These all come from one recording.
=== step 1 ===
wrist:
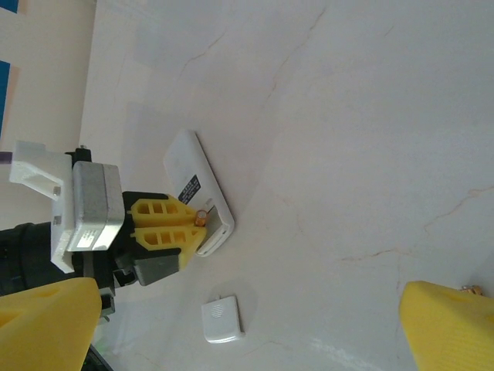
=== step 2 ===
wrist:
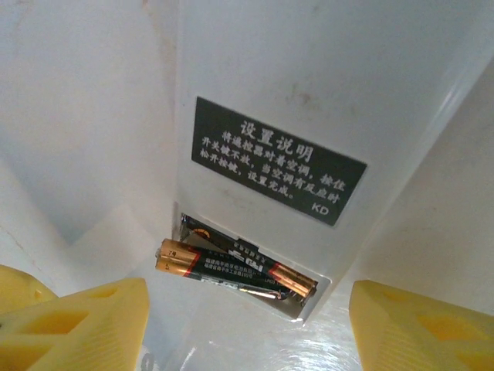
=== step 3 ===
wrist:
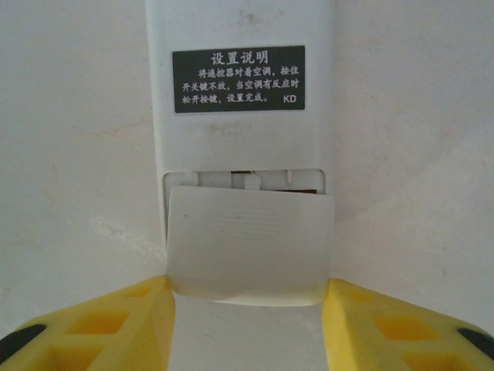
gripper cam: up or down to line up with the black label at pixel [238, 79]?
Up.
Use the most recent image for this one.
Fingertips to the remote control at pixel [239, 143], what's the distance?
4.6 cm.
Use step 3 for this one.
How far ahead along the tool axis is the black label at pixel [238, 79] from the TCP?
2.0 cm.
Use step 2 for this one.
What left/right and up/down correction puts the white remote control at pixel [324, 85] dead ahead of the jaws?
1.2 cm to the right, 6.4 cm up.
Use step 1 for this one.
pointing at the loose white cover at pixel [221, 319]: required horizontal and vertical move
2.4 cm to the left, 15.2 cm down.
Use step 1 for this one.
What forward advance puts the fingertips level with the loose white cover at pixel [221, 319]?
11.5 cm.
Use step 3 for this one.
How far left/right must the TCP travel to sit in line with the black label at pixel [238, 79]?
0.3 cm to the left.
